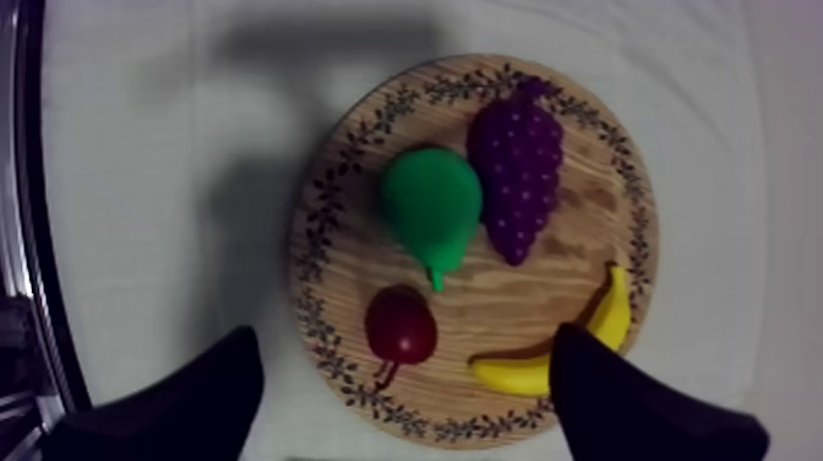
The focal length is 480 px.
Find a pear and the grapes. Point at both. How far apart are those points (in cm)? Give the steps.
Pear: pixel (430, 205), depth ≈ 28.8 cm
Grapes: pixel (518, 166), depth ≈ 29.9 cm
Offset in the image plane ≈ 6.2 cm
Depth offset = 29.9 - 28.8 = 1.1 cm
Total distance = √(offset in the image plane² + depth offset²) = √(6.2² + 1.1²) = 6.3 cm
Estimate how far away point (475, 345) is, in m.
0.355
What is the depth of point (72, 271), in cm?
27.1
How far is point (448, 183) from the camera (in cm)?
28.8
